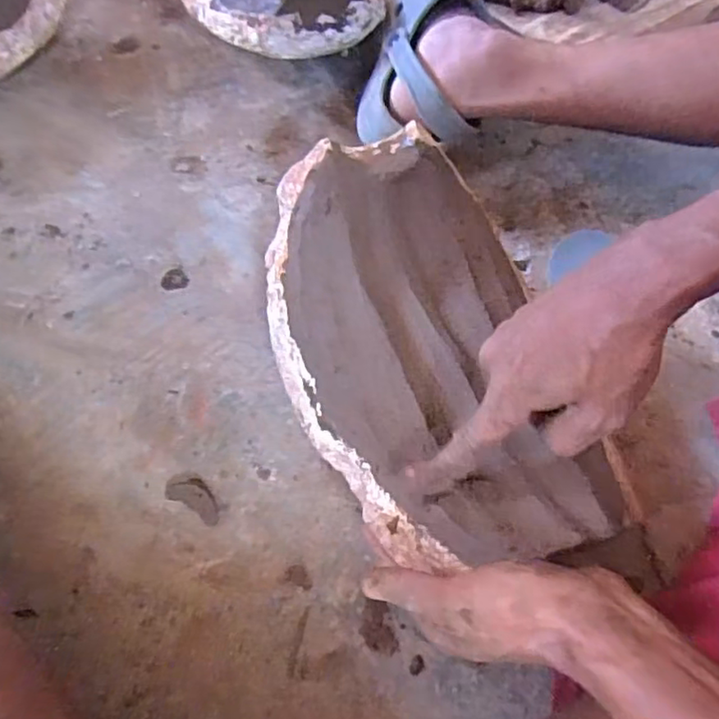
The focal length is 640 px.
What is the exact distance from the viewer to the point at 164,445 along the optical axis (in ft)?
1.566

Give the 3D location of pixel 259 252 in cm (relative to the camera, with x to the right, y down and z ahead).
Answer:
(-9.0, -9.7, 57.5)

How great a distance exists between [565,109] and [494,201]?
102mm

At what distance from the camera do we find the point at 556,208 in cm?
62.1

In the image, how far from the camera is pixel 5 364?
0.508m

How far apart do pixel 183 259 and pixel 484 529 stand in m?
0.361

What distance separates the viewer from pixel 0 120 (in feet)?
2.121

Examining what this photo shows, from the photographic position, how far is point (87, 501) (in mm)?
450

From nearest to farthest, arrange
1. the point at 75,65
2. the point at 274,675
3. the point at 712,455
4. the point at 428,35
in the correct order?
the point at 274,675
the point at 712,455
the point at 428,35
the point at 75,65

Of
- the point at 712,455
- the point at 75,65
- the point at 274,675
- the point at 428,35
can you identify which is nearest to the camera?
the point at 274,675

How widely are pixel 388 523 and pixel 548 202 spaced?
38.2cm

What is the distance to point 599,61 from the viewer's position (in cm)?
53.7

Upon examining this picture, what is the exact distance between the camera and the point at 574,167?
0.658m

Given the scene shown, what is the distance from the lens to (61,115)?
0.658 metres

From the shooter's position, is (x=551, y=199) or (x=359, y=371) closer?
(x=359, y=371)

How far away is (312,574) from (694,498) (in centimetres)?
28.8

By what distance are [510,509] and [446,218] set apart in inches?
8.75

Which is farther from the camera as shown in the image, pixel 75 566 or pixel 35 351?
pixel 35 351

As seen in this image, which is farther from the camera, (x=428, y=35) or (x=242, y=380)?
(x=428, y=35)

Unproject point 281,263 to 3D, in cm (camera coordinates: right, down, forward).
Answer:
(-5.7, -7.1, 47.2)

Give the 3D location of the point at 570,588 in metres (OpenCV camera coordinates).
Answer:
(0.104, 0.113, 0.315)

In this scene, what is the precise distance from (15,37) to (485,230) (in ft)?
1.620

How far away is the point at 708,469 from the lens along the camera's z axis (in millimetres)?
496
